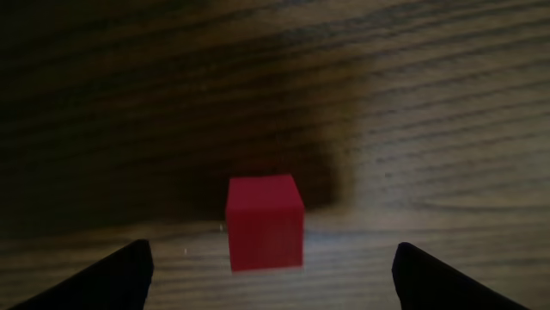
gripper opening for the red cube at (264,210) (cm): 2.5
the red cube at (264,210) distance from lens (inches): 3.6
